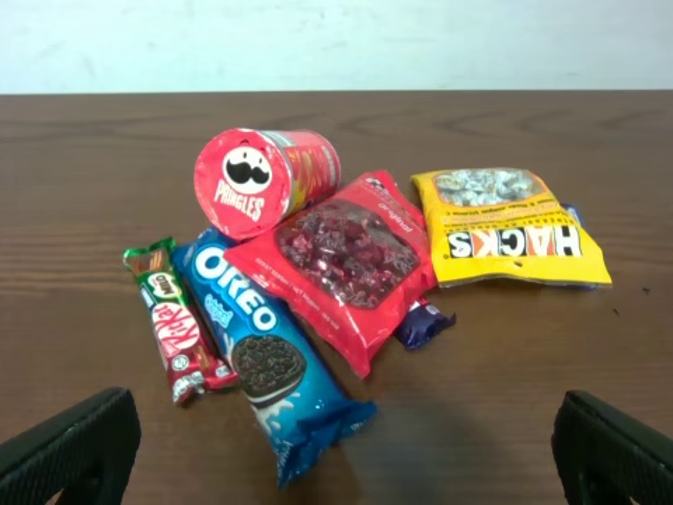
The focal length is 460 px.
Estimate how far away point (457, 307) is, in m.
0.313
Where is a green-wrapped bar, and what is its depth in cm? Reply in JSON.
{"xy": [150, 274], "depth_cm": 29.7}
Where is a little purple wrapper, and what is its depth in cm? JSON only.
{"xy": [424, 323], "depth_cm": 27.9}
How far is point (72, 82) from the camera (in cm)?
56.7
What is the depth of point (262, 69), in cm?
57.6
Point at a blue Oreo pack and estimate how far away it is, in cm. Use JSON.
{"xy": [258, 351], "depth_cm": 23.2}
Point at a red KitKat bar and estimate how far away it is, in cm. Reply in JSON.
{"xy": [178, 337], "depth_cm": 26.2}
